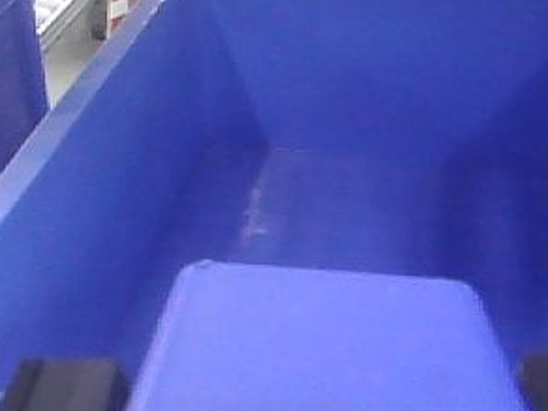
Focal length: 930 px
What's the camera's distance to the open blue bin @ (415, 162)? In centimetres, please. Tell me briefly.
Answer:
The camera is 76.8 cm from the open blue bin @ (415, 162).
Which object has the greater depth, the surface at (243, 12) or the surface at (303, 319)? Tell me briefly.
Answer:
The surface at (243, 12), I'd say.
What's the as-the-crow-flies distance from the open blue bin @ (415, 162) to the surface at (350, 346)? In centimetres, please. Tell me briefly.
Answer:
68.2 cm or so.
Does the surface at (445, 241) lie beyond 50 cm of the camera? Return a boolean.
Answer:
True
